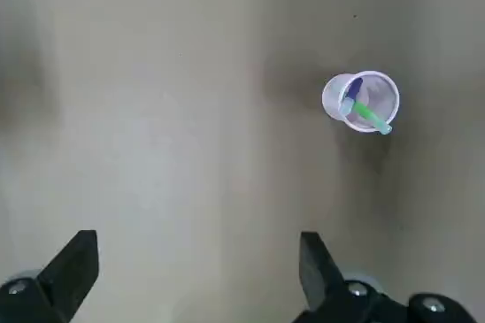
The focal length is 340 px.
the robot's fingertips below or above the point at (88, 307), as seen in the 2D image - above
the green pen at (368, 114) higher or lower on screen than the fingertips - higher
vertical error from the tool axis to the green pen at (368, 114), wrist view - up 22 mm
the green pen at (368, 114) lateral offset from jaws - right 223 mm
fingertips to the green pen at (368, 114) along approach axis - 359 mm
